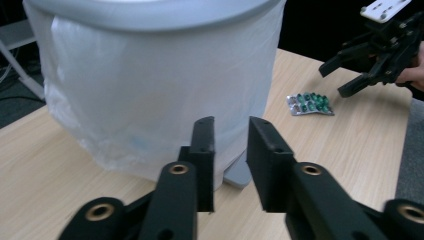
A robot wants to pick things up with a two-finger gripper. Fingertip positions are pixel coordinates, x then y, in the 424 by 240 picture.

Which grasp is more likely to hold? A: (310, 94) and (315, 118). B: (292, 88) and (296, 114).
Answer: A

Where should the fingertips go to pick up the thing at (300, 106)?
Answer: [[298, 92], [322, 119]]

